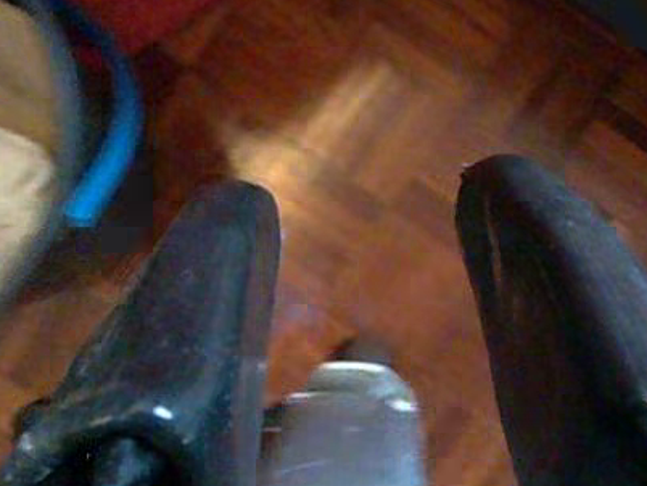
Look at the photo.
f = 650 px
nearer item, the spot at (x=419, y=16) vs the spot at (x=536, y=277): The spot at (x=536, y=277)
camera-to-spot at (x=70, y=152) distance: 44 centimeters
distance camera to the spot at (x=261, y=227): 8 centimeters
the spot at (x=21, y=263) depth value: 46 centimeters
